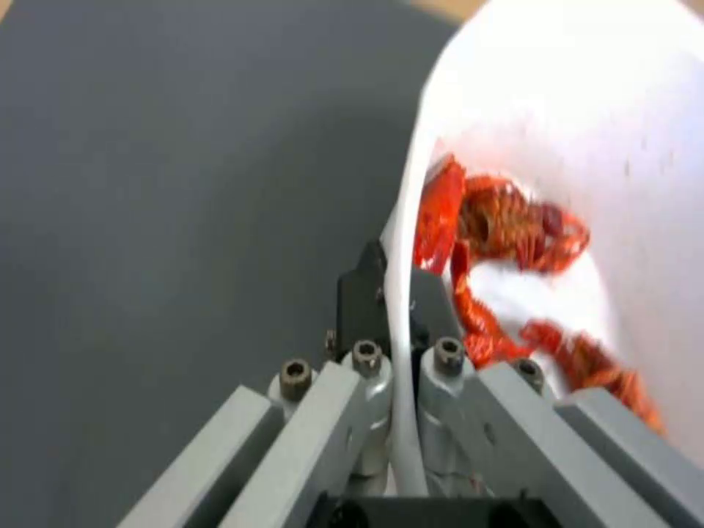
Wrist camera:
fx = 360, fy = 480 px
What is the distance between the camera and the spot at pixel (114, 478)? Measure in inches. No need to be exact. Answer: About 6 in
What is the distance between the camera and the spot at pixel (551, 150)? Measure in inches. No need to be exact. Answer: About 9 in
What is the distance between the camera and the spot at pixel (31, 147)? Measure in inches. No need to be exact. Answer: About 8 in
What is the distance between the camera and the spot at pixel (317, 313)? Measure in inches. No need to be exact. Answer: About 8 in
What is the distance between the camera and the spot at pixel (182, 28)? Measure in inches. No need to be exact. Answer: About 10 in
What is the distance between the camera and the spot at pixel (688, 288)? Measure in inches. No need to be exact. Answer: About 8 in
